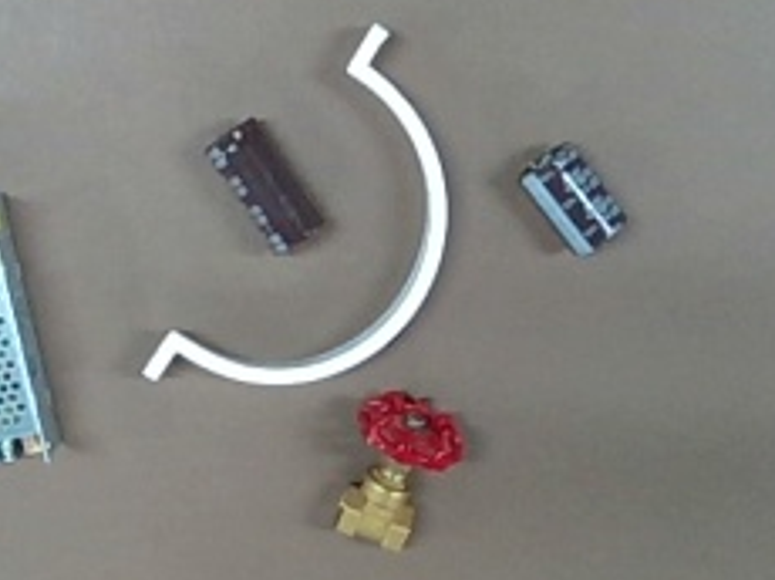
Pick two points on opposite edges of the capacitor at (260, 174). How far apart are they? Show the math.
Actual size ~ 6.5 cm
Opposite edges: (227, 128), (307, 240)
Apparent size = sqrt((307 - 227)**2 + (240 - 128)**2) = 138 px
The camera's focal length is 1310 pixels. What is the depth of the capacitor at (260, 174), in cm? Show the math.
Distance = focal length * actual size / apparent size = 1310 * 6.5 / 138 = 61.7 cm
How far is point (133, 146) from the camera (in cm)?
63.7
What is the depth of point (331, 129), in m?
0.630
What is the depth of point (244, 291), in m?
0.644
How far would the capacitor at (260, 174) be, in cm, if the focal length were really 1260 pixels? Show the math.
Distance = focal length * actual size / apparent size = 1260 * 6.5 / 138 = 59.3 cm
